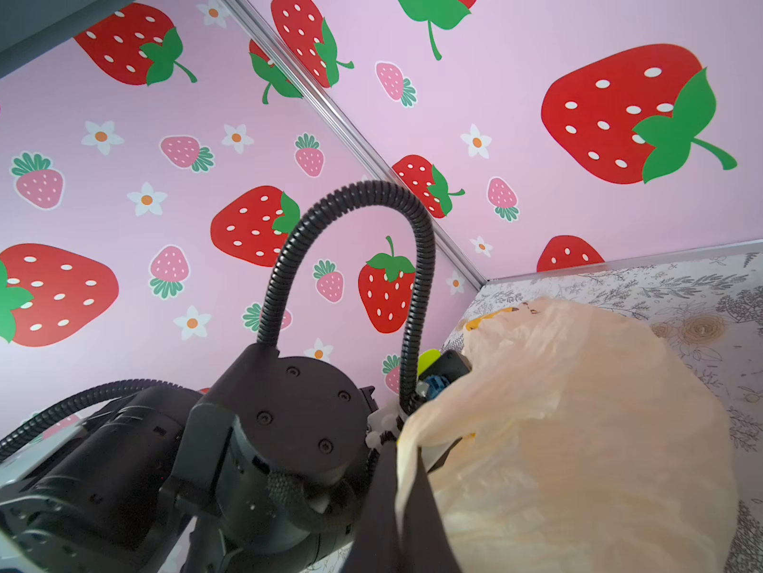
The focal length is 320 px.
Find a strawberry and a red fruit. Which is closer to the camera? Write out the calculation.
Strawberry: at (628, 110), depth ≈ 39.4 cm
Red fruit: at (250, 229), depth ≈ 70.4 cm
Depths: 39.4 < 70.4
Answer: strawberry
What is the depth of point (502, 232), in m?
0.705
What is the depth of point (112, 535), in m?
0.140
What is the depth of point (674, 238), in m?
0.464
